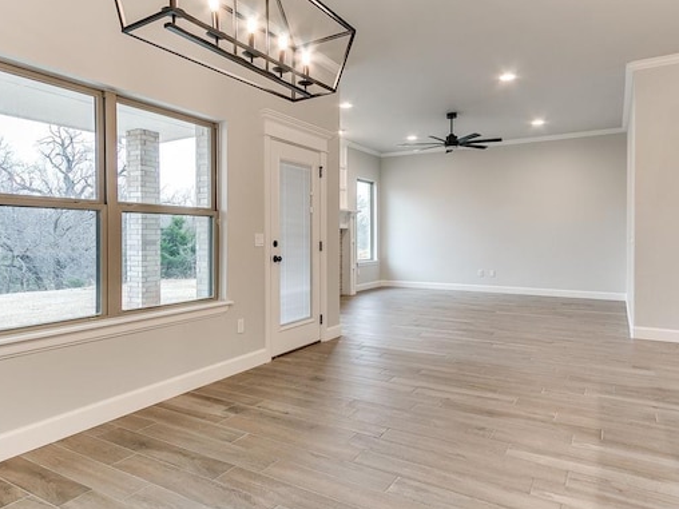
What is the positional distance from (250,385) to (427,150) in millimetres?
7115

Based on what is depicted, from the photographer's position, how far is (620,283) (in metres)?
7.94

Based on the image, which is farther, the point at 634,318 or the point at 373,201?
the point at 373,201

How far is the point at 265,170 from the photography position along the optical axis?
13.2ft

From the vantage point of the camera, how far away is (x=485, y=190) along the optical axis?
29.6 ft

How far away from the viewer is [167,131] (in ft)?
10.9

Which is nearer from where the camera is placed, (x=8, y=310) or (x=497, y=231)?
(x=8, y=310)

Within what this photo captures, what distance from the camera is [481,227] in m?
9.09

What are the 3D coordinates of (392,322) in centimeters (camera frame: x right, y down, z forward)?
(70, 90, 605)

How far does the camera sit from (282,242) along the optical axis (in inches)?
171

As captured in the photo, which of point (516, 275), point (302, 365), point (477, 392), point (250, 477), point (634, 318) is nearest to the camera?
point (250, 477)

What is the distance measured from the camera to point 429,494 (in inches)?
80.8

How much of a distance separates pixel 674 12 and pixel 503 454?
12.7ft

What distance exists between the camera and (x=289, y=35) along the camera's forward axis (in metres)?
2.19

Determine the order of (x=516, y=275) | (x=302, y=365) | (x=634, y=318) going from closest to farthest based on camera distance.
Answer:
(x=302, y=365)
(x=634, y=318)
(x=516, y=275)

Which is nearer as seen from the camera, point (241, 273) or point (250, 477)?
point (250, 477)

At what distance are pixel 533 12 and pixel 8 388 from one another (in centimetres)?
451

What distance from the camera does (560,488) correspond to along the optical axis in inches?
82.6

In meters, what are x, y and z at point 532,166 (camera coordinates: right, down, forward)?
(3.66, -1.68, 8.60)

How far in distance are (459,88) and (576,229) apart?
4.11 m

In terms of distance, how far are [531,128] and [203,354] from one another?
6812mm

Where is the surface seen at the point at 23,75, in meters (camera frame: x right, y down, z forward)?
(-1.72, -0.97, 2.45)

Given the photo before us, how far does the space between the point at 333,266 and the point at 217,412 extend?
2.44m
